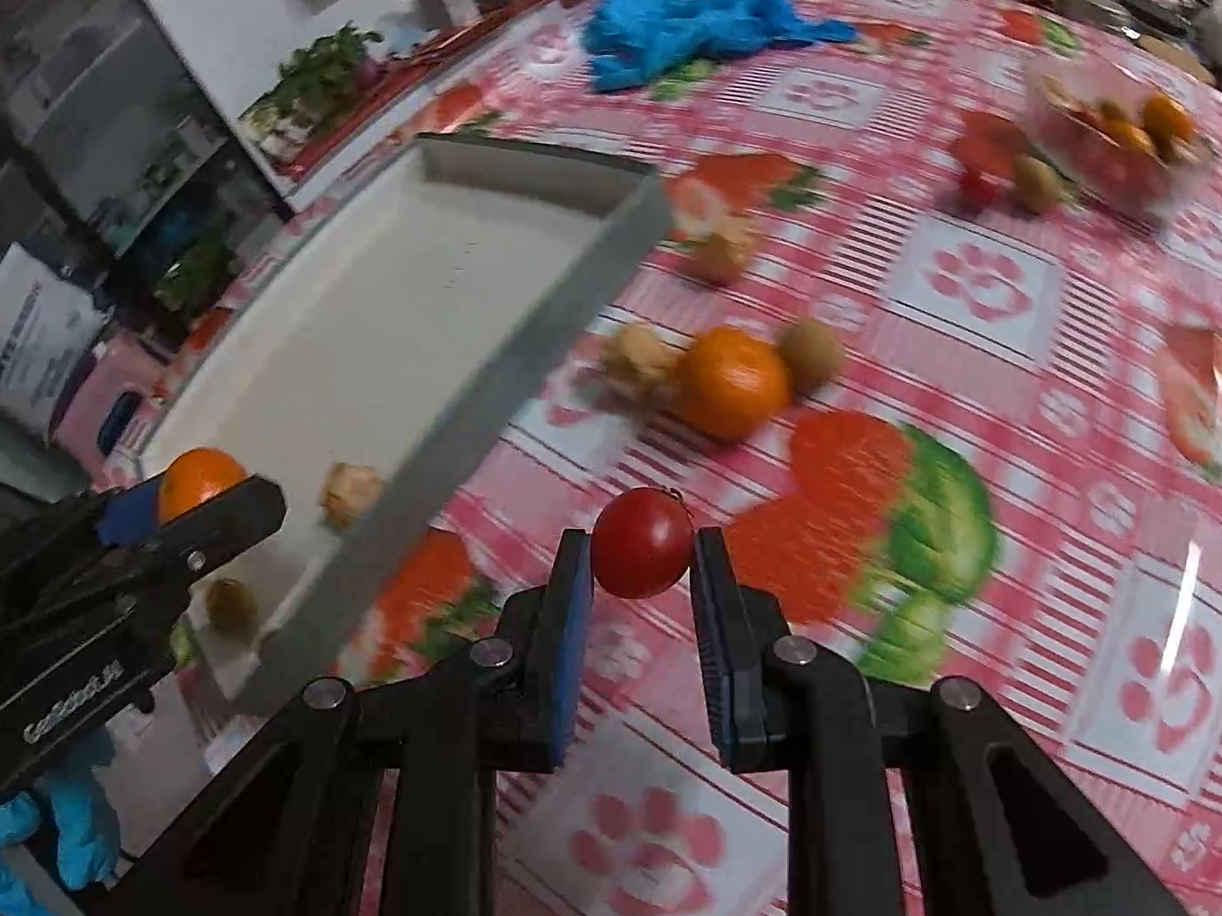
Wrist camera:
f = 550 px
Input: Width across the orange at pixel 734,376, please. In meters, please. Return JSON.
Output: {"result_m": 0.035}
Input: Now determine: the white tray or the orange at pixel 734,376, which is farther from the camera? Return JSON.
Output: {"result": "white tray"}
